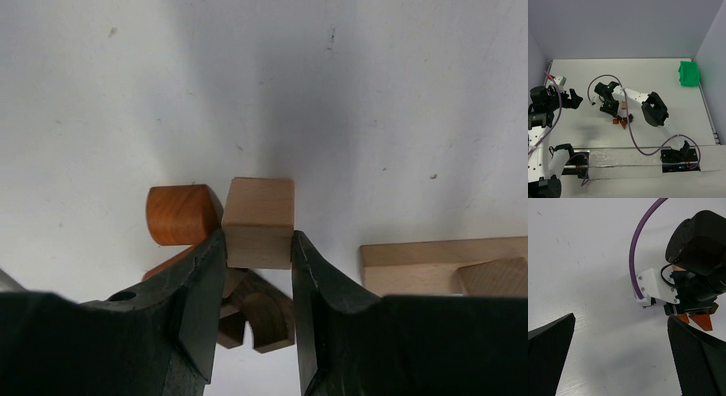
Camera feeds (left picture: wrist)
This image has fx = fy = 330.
**Question:** How long would a straight line from the reddish-brown rounded wooden block at [180, 214] to the light tan wooden bar at [437, 262] be? Answer in centimeters.
**Answer:** 13.1 cm

**Question:** How wide must the gripper open to fit around the light tan wooden cube at [258, 216]? Answer in centimeters.
**Answer:** 3.0 cm

**Question:** Depth-wise, which is further back, the light tan wooden bar at [437, 262] or the light tan wooden cube at [258, 216]?
**Answer:** the light tan wooden bar

